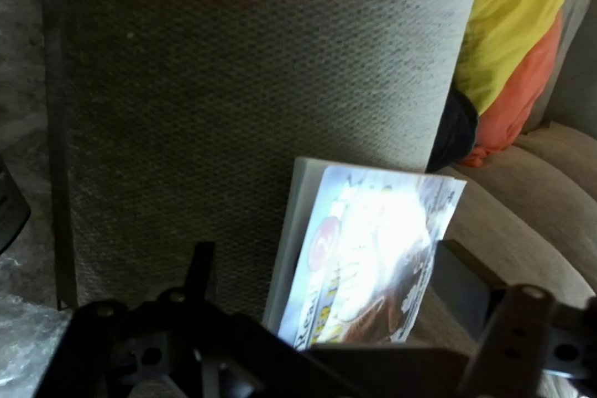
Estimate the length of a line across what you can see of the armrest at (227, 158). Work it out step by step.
Physical span ≈ 21.5 cm
Endpoints: (50, 158), (427, 158)
Apparent span = 427 - 50 = 377 px
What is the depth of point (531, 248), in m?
0.619
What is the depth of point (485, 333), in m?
0.091
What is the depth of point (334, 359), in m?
0.091
